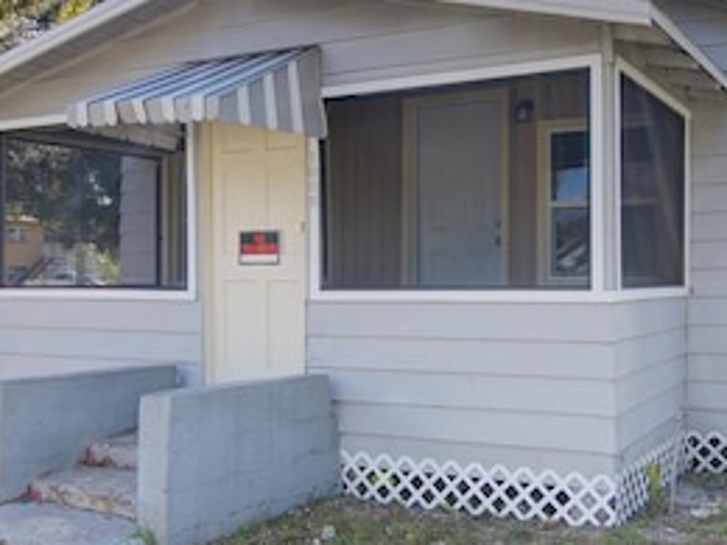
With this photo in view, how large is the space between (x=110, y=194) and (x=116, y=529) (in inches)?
111

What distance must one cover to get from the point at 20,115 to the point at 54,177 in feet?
1.74

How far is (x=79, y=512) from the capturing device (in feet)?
17.2

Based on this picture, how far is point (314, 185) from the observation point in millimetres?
5835

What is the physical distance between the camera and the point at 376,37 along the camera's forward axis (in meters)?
5.60

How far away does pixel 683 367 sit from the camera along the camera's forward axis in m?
6.28

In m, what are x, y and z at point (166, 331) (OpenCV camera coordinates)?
(-1.37, 0.42, 6.42)

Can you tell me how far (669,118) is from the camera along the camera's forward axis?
593cm

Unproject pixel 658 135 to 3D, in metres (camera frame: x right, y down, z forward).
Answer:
(1.93, -0.89, 5.72)

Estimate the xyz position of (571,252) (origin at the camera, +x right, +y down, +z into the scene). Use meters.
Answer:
(1.24, -0.12, 5.22)

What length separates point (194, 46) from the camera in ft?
21.0

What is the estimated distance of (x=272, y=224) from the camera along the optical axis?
6.10 m

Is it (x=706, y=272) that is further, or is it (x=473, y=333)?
(x=706, y=272)

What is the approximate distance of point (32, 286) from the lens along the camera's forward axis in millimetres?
6990

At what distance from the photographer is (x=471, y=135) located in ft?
20.5

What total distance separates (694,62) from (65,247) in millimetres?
4598

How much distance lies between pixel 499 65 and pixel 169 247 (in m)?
2.79

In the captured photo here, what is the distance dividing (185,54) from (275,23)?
741 millimetres

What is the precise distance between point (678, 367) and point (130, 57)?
4.50 meters

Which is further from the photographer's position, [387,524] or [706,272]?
[706,272]
